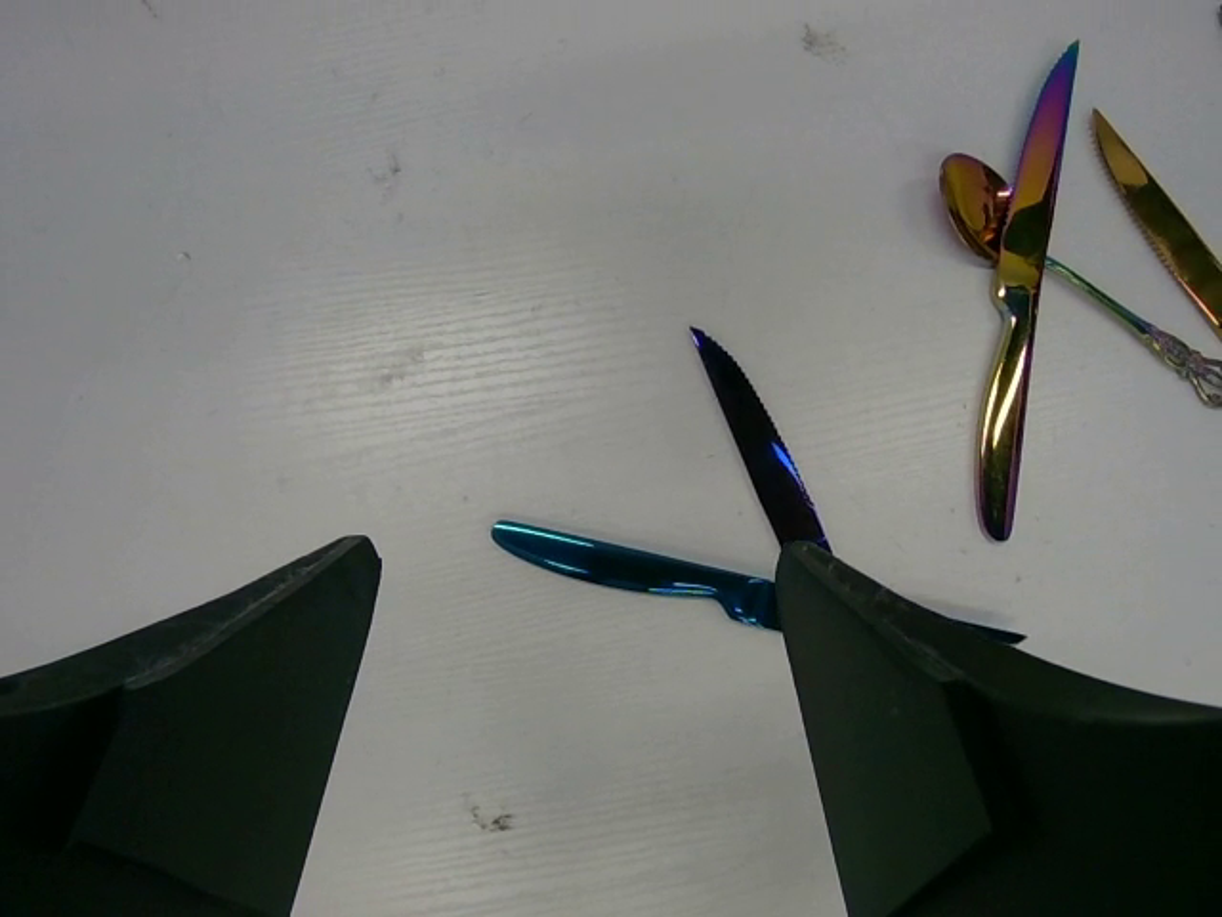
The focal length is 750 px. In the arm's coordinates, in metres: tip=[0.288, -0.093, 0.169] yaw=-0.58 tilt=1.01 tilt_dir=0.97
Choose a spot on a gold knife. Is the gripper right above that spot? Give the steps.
Gold knife: at (1180, 249)
Where the gripper would land: (577, 559)
Error right in the image: about 0.256 m
Error up in the image: about 0.132 m
Image right, in the arm's axes = (cos(yaw), sin(yaw)) = (cos(-0.58), sin(-0.58)) = (0.836, -0.548)
Image up, in the arm's axes = (-sin(yaw), cos(yaw)) = (0.548, 0.836)
Move = error right * image right + error up * image up = 0.256 * (0.836, -0.548) + 0.132 * (0.548, 0.836) = (0.286, -0.030) m
Goal = tip + move = (0.288, -0.093) + (0.286, -0.030) = (0.574, -0.123) m
Length of the move = sqrt(0.286^2 + (-0.030)^2) = 0.288 m
Lined up (within 0.02 m)? 0.288 >= 0.02, so no
